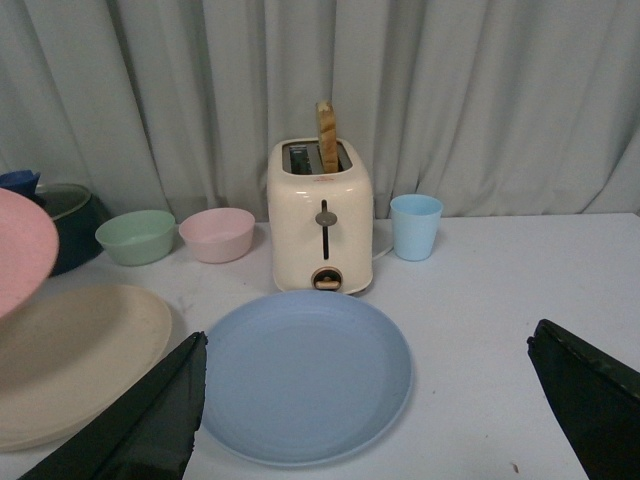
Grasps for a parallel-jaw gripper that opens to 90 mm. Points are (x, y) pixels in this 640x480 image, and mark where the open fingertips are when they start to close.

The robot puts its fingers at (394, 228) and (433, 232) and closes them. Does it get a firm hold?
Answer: No

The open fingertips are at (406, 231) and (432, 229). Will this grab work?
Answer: No

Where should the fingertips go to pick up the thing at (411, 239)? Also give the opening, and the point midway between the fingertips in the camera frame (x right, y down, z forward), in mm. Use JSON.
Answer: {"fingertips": [[384, 227], [443, 234]], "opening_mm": 86, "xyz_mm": [137, -21, 587]}

